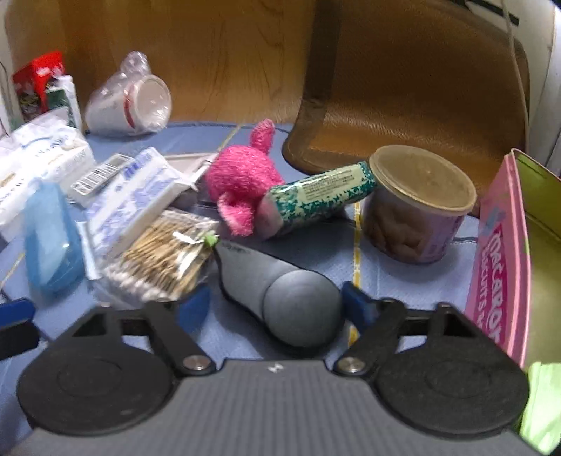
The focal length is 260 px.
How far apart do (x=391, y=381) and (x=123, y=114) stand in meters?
0.436

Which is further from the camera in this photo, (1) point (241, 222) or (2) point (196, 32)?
(2) point (196, 32)

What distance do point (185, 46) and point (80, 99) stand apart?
11.22 inches

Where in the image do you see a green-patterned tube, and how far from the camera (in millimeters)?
(316,196), 165 millimeters

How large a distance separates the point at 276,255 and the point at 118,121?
13.64 inches

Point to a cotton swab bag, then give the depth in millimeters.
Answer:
(165,256), 160 millimeters

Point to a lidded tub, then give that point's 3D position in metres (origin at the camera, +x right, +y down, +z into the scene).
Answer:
[417, 207], at (0.094, -0.012, 0.153)

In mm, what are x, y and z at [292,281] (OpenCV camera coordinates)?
(9, 26, 120)

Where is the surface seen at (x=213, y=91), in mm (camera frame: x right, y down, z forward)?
(-101, -227, 393)

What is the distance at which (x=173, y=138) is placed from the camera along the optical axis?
1.155ft

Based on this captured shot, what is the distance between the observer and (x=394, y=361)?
2.12 inches

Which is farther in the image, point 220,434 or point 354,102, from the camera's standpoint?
point 354,102

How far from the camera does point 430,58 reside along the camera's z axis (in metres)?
0.257

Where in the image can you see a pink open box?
(505,267)

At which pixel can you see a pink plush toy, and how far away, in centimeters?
(242, 179), 18.5 centimeters

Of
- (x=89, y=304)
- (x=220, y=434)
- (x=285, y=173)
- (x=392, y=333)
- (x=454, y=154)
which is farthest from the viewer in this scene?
(x=454, y=154)

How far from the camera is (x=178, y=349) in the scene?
6.2 cm

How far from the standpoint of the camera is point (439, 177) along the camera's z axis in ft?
0.553

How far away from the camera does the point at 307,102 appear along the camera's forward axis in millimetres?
363

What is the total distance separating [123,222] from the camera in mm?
183

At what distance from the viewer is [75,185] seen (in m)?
0.254

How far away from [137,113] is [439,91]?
43.6cm

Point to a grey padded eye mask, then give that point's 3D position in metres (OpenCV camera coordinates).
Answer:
[281,291], at (0.004, 0.030, 0.117)
